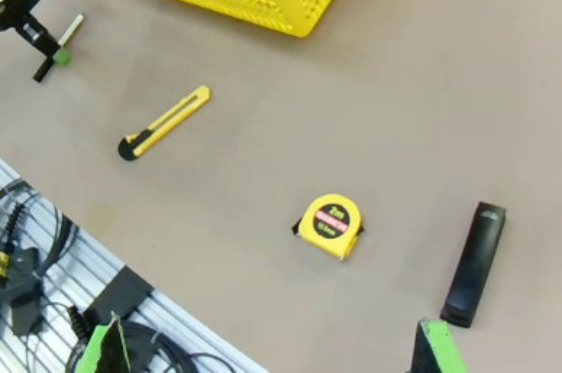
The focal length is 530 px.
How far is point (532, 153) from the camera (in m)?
0.513
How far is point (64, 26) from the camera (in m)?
0.839
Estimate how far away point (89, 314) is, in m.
0.765
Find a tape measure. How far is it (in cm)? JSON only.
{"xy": [332, 223], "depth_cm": 53.4}
